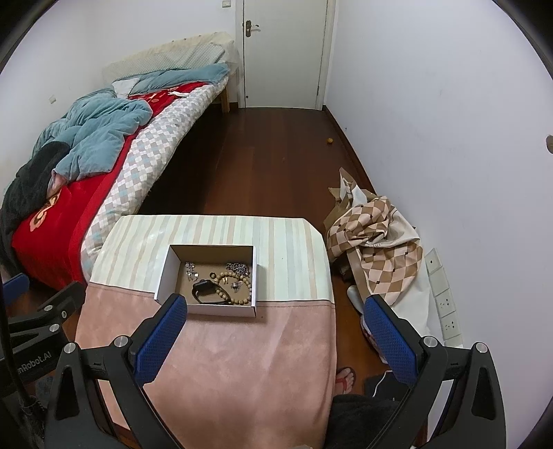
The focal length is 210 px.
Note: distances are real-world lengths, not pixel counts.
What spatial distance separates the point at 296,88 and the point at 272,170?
4.202 ft

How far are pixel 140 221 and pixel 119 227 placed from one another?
2.96 inches

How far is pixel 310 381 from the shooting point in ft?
1.027

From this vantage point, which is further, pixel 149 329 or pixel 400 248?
pixel 400 248

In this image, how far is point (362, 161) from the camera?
132.1 centimetres

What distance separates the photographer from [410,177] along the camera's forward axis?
0.798 m

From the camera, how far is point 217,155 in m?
1.463

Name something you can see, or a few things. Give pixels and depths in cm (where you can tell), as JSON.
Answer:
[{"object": "bed", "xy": [86, 155]}, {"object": "table", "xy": [235, 345], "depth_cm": 35.0}, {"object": "open white cardboard box", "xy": [166, 273], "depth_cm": 37.1}, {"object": "small dark ring", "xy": [212, 275]}, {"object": "black watch", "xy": [206, 292], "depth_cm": 40.6}, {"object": "wooden bead bracelet", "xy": [238, 288]}]

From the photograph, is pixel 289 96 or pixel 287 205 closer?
pixel 287 205

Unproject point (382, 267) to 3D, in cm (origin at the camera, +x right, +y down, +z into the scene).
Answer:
(41.0, 12.5, 73.2)

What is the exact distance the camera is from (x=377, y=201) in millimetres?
772

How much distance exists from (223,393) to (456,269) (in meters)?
0.769

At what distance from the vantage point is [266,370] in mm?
325

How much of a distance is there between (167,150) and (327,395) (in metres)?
0.968

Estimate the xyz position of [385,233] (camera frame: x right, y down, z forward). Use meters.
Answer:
(0.414, -0.002, 0.725)

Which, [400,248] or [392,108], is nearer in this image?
[400,248]

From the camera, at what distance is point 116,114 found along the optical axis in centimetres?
70.8

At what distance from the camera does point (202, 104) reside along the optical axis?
1.116 metres
